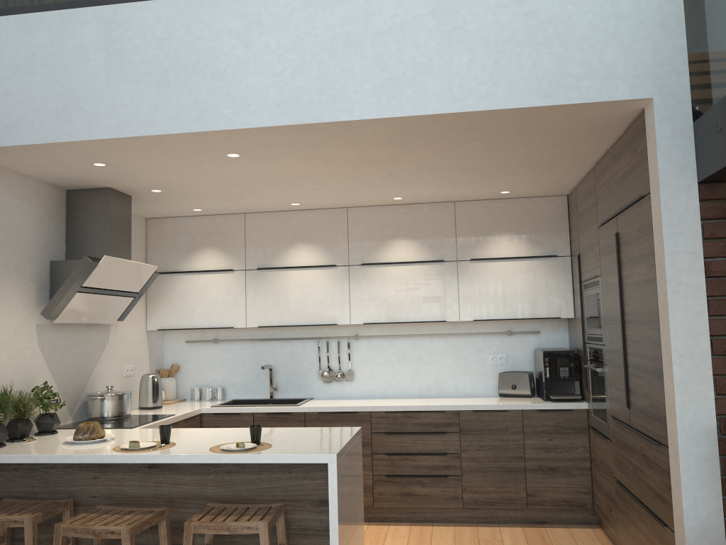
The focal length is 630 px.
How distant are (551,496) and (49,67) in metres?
4.12

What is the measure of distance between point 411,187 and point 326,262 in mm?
1035

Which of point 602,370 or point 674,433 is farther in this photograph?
point 602,370

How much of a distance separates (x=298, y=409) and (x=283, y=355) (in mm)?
759

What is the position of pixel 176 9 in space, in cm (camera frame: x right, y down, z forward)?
(-94, -132, 316)

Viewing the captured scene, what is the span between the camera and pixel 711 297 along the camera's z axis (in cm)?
270

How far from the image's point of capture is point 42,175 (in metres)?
3.83

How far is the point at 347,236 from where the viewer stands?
506 cm

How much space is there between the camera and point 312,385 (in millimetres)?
5324

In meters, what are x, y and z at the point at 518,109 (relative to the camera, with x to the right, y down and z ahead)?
(0.72, -0.75, 2.90)

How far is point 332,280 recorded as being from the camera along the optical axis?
505cm

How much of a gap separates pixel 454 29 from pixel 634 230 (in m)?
1.34

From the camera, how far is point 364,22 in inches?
119

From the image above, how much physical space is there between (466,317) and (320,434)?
1.87 m

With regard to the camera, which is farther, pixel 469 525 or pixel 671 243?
pixel 469 525

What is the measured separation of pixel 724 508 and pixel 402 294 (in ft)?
9.05

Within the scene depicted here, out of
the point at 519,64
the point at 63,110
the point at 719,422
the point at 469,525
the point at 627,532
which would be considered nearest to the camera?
the point at 719,422

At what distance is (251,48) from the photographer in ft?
10.1

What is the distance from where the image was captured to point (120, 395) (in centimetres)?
425

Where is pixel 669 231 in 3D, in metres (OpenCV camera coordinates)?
(1.34, -0.18, 2.74)

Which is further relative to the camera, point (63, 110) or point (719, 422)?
point (63, 110)

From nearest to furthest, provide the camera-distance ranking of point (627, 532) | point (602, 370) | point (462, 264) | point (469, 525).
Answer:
point (627, 532) < point (602, 370) < point (469, 525) < point (462, 264)

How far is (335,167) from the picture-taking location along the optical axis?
3.83 m
